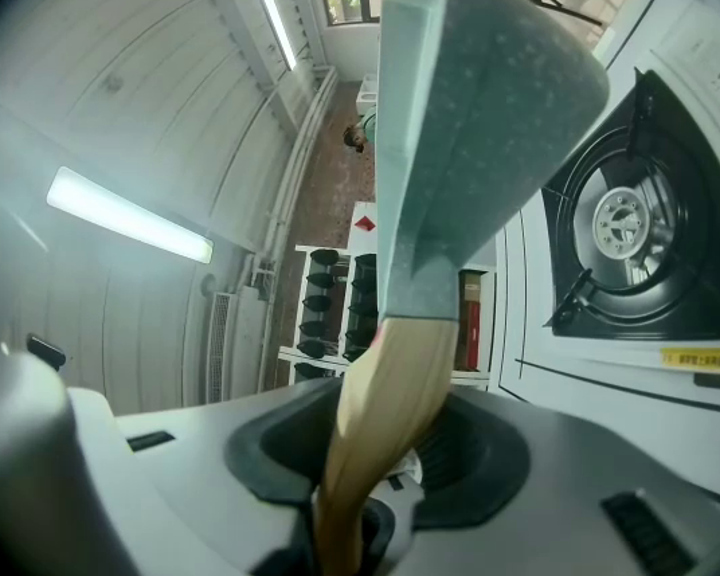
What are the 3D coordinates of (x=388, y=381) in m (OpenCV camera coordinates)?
(0.010, 0.034, 0.068)

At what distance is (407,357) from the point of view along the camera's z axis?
0.069 meters

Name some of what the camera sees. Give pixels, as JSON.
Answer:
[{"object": "stove", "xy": [633, 228]}]

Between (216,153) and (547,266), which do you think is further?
(216,153)

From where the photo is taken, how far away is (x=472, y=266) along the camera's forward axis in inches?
66.79

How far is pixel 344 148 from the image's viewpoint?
2726mm

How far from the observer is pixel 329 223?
2.613 metres

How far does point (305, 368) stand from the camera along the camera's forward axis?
1720 mm

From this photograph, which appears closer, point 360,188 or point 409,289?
point 409,289

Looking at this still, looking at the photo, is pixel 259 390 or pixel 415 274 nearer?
pixel 415 274

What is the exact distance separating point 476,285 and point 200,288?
8.034 ft

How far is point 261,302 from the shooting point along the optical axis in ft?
7.753

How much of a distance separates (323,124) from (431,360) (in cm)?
400.9

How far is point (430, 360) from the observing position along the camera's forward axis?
0.225ft

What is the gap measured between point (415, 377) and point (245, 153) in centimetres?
285.9

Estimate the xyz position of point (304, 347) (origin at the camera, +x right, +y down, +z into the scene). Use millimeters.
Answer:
(-499, 526, 1750)

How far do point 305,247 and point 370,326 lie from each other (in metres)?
0.965

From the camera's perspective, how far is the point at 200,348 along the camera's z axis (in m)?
1.800
